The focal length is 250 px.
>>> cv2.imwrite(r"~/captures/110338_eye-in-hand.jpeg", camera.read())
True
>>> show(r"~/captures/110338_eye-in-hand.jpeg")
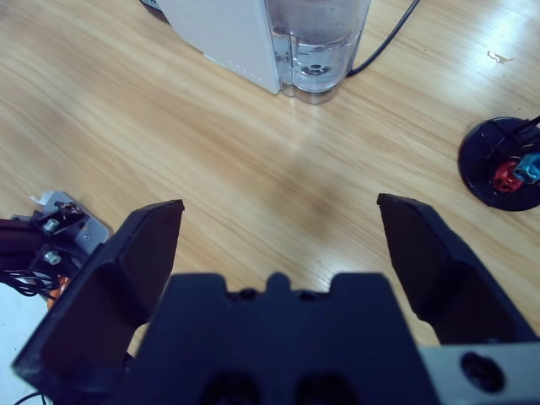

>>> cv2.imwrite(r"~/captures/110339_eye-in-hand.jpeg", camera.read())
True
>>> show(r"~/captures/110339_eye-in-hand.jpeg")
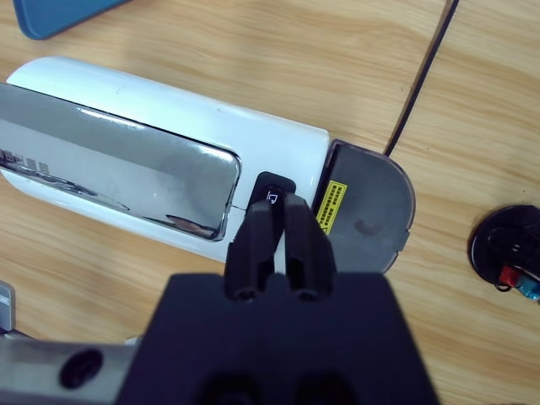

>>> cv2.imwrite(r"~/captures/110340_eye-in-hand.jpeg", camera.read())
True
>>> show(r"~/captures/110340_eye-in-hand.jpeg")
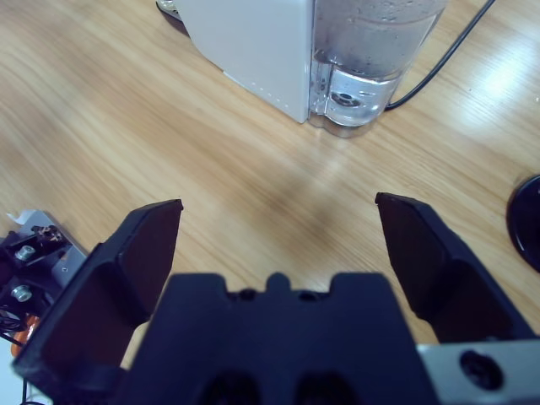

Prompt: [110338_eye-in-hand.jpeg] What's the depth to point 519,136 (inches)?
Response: 11.0

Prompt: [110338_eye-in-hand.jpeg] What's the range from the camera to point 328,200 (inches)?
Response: 12.1

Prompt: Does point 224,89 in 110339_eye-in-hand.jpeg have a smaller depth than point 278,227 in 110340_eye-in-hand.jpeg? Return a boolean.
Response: false

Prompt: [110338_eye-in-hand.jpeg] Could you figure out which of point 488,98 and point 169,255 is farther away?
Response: point 488,98

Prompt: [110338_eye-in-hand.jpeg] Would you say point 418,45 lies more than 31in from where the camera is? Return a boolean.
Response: false

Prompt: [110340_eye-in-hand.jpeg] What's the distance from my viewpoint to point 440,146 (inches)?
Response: 10.8

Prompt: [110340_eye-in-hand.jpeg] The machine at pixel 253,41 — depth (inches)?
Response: 8.8

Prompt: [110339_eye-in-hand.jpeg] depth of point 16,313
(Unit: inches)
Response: 18.0

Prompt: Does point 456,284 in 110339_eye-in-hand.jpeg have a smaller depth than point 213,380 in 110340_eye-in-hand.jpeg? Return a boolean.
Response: false

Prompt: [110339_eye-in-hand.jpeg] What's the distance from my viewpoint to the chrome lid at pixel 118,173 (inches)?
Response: 5.2

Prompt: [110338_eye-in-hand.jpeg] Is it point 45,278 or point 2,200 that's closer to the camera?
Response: point 45,278

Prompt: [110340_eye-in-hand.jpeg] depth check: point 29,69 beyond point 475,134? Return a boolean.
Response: true

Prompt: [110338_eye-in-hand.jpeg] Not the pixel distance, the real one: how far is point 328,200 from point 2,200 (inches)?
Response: 19.1

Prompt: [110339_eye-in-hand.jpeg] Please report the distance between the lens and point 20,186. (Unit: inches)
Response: 6.1

